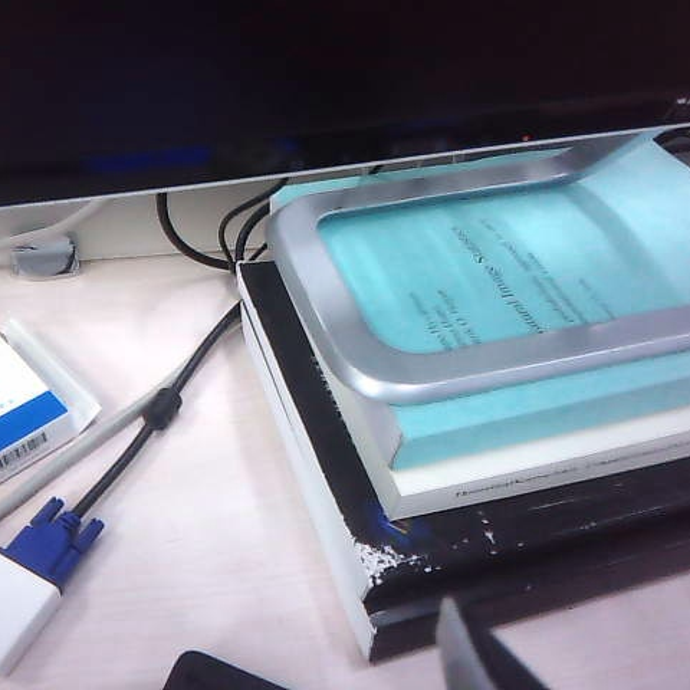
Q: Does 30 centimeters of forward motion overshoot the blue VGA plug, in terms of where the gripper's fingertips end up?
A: Yep.
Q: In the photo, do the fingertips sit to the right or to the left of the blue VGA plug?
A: Right.
